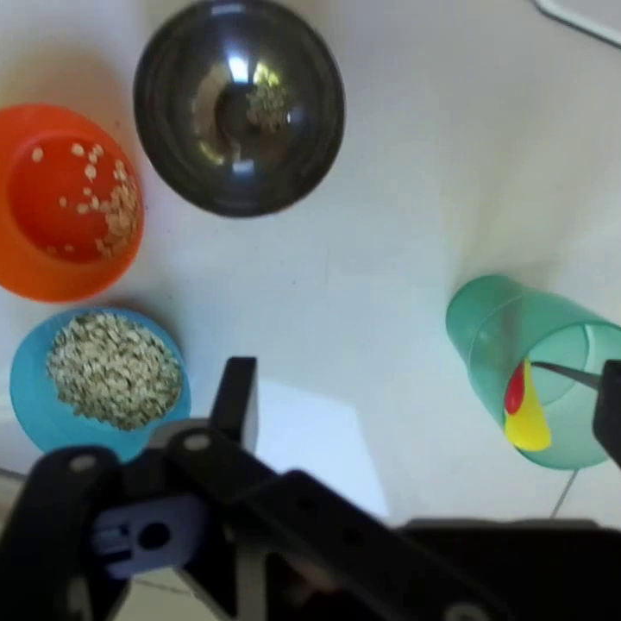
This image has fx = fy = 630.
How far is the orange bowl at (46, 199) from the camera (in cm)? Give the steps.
Physical span: about 12.2 cm
Edges: (38, 104), (53, 302)
Span in pixels = sqrt((53 - 38)^2 + (302 - 104)^2) = 199 px
Depth = focal length * physical span / span in pixels = 630 * 12.2 / 199 = 38.6 cm
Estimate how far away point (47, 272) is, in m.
0.430
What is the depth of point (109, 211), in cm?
43.0
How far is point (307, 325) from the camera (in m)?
0.464
